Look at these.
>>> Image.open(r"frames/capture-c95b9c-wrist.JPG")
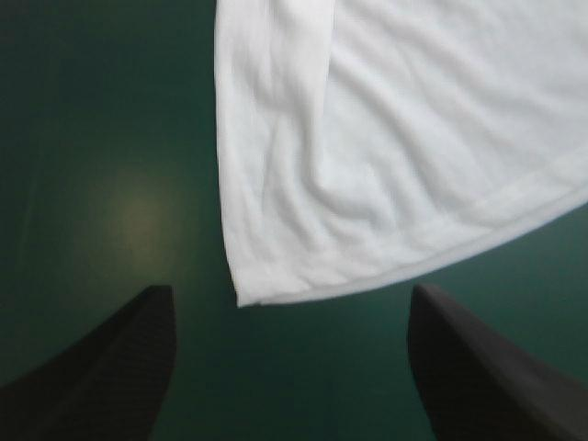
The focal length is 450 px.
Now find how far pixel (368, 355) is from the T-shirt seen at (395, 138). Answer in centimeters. 12.3 cm
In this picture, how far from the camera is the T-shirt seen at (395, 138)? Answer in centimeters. 25.4 cm
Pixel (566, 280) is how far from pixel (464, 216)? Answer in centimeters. 6.4 cm
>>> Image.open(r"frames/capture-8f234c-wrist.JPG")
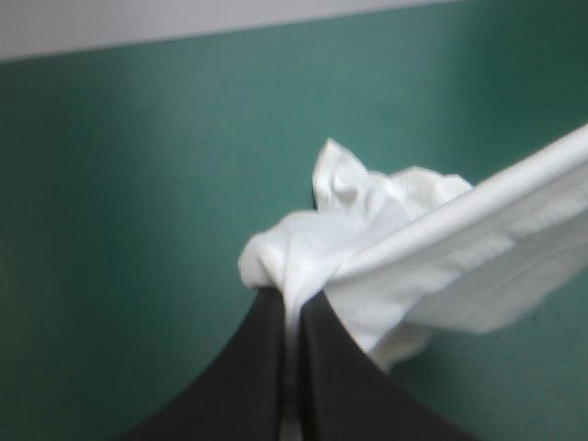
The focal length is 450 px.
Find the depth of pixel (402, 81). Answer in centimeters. 68.9 cm
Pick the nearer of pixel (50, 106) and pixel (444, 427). pixel (444, 427)
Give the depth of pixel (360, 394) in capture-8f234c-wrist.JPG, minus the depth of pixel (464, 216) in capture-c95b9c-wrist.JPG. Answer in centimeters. -18.1 cm
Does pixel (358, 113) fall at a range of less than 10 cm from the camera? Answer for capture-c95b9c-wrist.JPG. no
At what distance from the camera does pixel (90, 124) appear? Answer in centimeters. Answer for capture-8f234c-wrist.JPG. 58.4 cm
